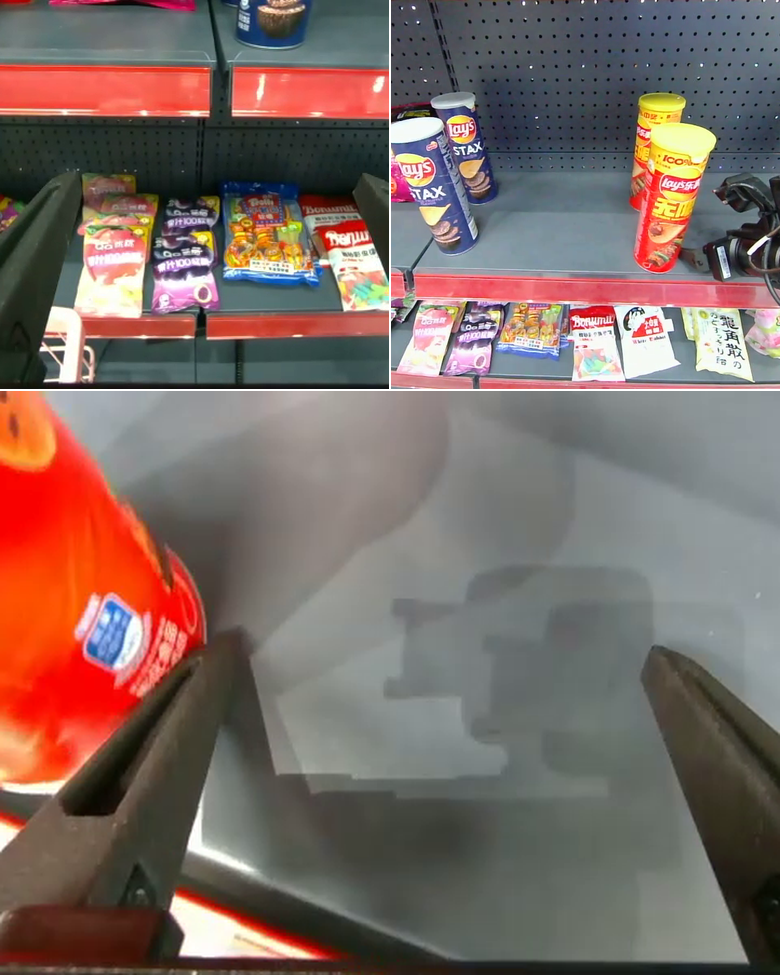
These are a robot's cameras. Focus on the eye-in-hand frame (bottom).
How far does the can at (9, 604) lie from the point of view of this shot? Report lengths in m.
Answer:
Approximately 0.074 m.
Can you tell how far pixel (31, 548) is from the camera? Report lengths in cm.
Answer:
Approximately 7.4 cm.
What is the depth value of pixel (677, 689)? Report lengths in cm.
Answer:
The depth is 11.1 cm.
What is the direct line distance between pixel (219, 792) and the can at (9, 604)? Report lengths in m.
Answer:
Just about 0.071 m.
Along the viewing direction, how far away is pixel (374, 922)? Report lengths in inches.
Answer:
Close to 5.1 in.
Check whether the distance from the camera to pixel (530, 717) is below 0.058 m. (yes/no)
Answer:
No.
